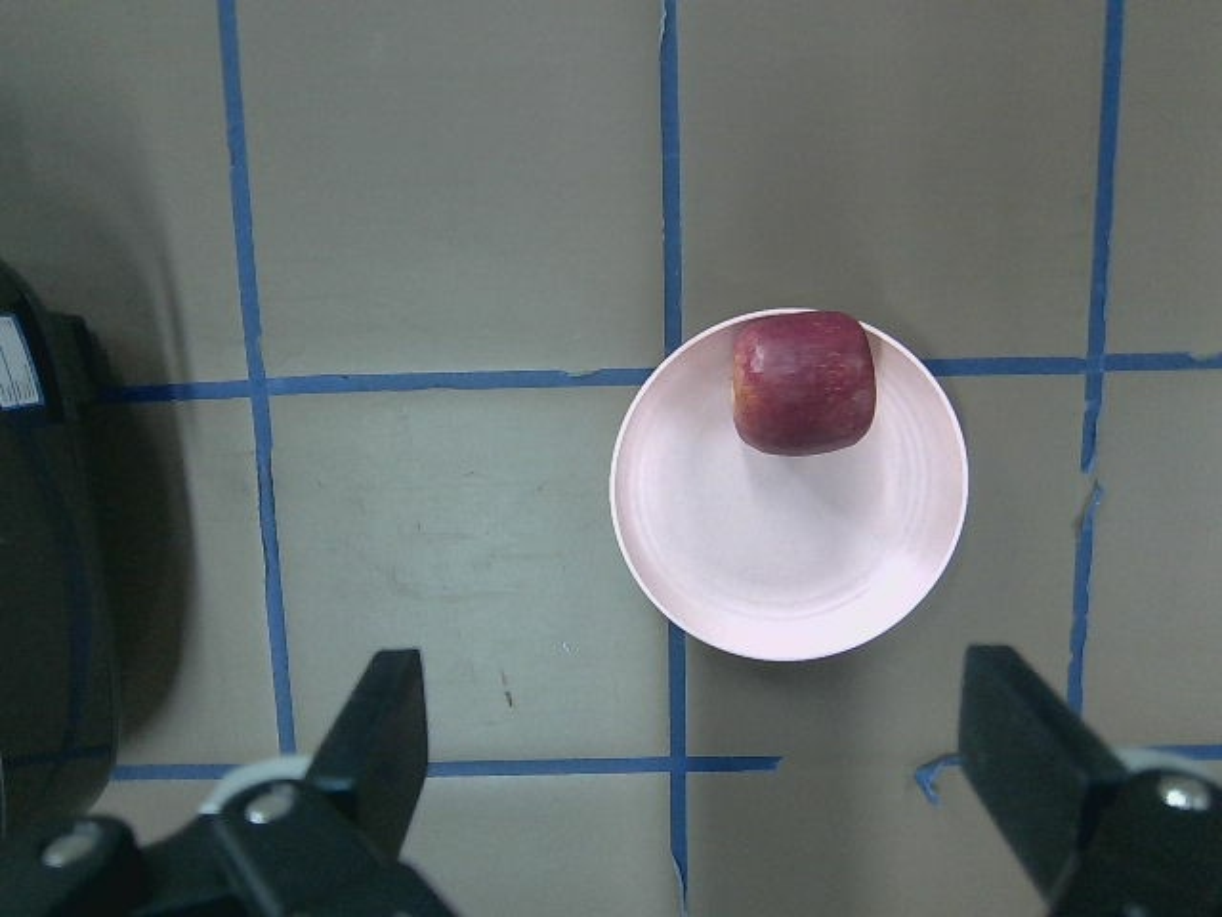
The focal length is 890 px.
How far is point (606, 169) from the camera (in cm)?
49.4
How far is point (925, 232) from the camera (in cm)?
49.7
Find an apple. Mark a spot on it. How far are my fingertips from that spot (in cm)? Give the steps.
Where the fingertips would meet: at (690, 671), depth ≈ 15.9 cm
Apple: at (804, 363), depth ≈ 43.5 cm
Forward = object depth − fingertip depth = 43.5 − 15.9 = 27.6 cm
Right of the fingertips ≈ 7.5 cm
Down from the fingertips ≈ -8.3 cm
Distance = √(forward² + right² + down²) = √(27.6² + 7.5² + (-8.3)²) = 29.8 cm
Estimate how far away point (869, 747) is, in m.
0.545
